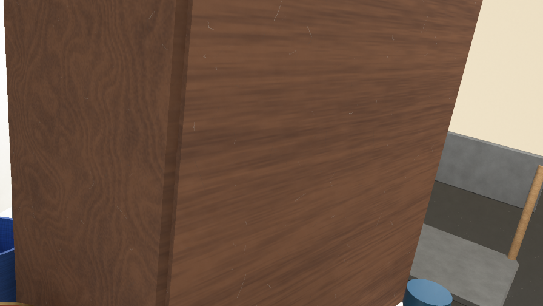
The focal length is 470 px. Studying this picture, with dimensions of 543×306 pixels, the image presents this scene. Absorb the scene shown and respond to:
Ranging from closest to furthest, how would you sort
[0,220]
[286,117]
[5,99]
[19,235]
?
[286,117]
[19,235]
[0,220]
[5,99]

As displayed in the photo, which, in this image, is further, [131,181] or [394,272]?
[394,272]

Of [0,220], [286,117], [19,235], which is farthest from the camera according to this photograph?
[0,220]

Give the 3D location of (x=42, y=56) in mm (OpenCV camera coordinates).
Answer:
(-160, -67, 325)

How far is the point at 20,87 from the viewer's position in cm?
36.2

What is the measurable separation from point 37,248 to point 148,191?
0.192m

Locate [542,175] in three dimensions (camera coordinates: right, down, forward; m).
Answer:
(0.915, 0.075, 1.578)

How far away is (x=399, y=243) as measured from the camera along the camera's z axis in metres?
0.516

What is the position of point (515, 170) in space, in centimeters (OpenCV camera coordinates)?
(85.4, 6.0, 163.4)

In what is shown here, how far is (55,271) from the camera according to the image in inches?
14.48

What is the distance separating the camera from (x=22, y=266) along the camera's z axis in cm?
42.0

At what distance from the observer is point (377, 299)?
20.48 inches

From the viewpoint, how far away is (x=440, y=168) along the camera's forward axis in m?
1.783

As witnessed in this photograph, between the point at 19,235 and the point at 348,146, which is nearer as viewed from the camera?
the point at 348,146

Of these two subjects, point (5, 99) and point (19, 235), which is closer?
point (19, 235)

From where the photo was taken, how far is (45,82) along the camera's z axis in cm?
32.8

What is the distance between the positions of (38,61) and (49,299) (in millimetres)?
194

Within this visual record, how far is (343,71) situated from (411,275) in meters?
1.319

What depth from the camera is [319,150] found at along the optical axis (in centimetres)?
33.9

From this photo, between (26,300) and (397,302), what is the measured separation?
1.339ft

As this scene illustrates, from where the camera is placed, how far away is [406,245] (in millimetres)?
535

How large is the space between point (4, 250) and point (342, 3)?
1.445ft

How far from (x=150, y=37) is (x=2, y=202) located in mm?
821
